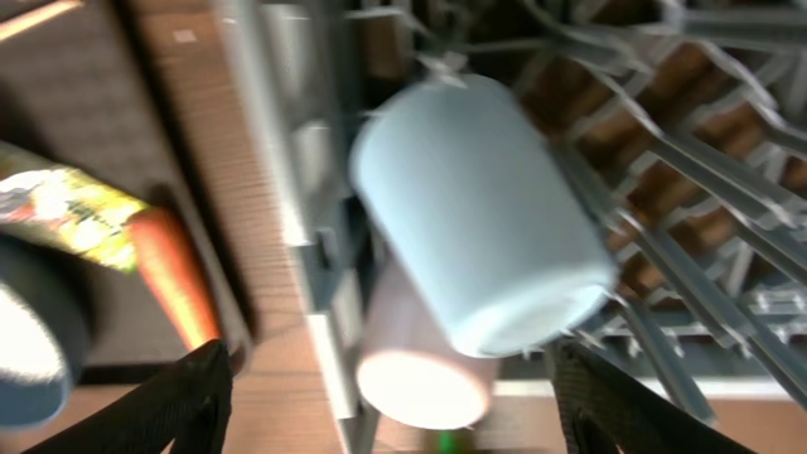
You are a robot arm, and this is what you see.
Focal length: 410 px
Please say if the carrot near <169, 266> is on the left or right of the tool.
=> Left
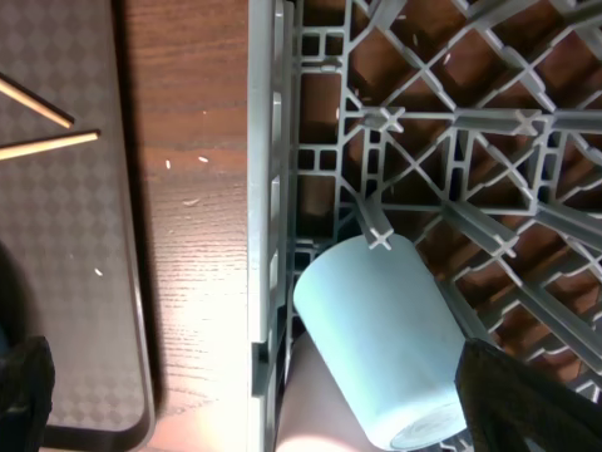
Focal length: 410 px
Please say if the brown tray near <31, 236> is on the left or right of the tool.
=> Left
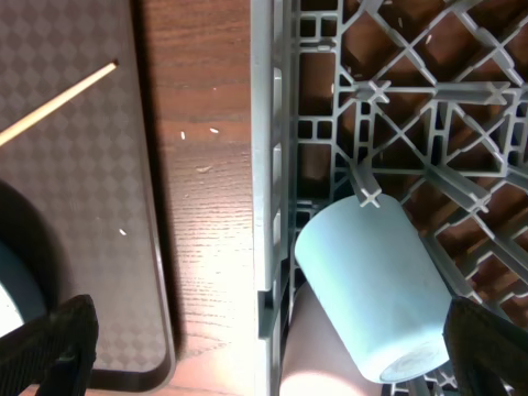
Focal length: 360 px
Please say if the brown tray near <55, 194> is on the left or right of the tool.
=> Left
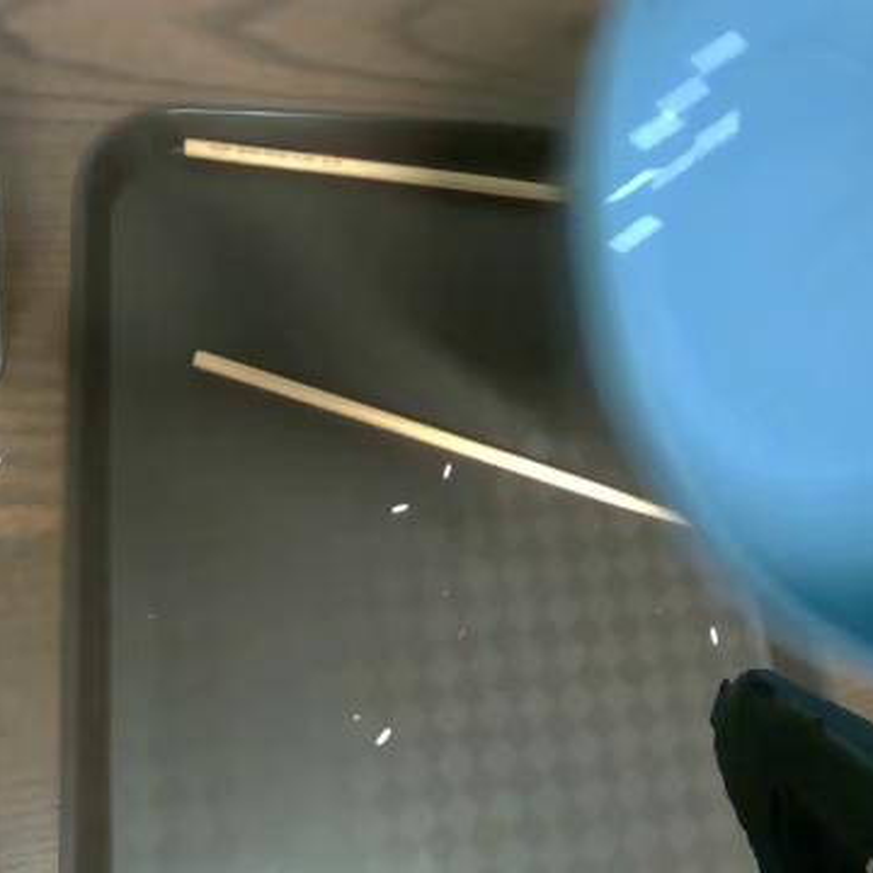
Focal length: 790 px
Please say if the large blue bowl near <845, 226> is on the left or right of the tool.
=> Right
